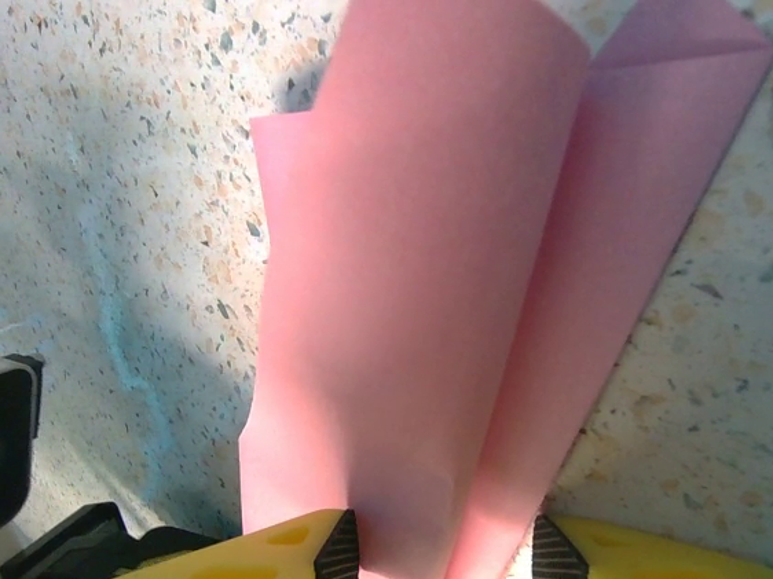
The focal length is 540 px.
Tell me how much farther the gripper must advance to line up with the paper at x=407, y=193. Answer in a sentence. Projected onto the approach axis, the distance from the fingertips to the paper at x=407, y=193 comes to 0.9 centimetres.
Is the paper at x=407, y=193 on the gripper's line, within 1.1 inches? no
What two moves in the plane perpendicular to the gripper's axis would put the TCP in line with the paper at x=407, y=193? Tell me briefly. You'd move 0.6 centimetres to the left and 5.7 centimetres up.
